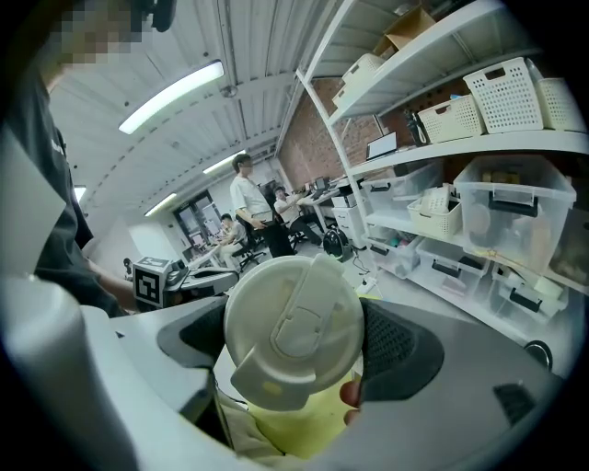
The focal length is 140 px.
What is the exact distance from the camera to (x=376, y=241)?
37.46 inches

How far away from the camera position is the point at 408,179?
0.615m

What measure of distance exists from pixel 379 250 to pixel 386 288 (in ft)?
1.360

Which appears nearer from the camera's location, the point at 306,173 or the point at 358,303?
the point at 358,303

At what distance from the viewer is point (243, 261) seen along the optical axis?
116.71 inches

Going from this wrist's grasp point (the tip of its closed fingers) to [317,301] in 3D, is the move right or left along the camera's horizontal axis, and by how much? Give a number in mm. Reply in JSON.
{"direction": "right", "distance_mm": 23}

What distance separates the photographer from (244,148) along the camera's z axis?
10.888 ft

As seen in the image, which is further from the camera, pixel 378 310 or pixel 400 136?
pixel 400 136

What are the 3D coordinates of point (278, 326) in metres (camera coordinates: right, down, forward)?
(-0.011, 0.063, 0.083)

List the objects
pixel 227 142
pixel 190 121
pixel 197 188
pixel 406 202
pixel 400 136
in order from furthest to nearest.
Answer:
pixel 197 188, pixel 227 142, pixel 190 121, pixel 400 136, pixel 406 202

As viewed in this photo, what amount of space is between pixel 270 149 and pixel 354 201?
411.5 centimetres

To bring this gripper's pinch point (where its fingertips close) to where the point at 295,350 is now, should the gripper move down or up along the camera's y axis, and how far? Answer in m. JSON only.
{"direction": "down", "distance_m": 0.027}

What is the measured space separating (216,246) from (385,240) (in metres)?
2.670

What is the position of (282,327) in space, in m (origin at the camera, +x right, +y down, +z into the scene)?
(-0.008, 0.063, 0.082)

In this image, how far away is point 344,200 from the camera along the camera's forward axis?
156.5 cm

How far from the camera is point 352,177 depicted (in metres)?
1.016

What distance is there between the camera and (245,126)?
2631 millimetres

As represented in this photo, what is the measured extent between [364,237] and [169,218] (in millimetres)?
6433

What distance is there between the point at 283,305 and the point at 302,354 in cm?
3.7

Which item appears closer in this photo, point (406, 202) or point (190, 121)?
point (406, 202)

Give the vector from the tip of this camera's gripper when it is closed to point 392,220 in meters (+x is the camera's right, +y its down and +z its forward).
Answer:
(0.701, -0.139, 0.758)

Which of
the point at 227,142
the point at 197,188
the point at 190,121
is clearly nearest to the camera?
the point at 190,121

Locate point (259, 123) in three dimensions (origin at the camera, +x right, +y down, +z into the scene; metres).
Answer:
(-0.844, -2.605, 2.777)

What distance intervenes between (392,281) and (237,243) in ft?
8.489

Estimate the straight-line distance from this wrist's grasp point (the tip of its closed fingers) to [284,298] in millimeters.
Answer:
17

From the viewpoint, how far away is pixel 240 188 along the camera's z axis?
1.426 m

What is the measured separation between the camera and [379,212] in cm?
98.6
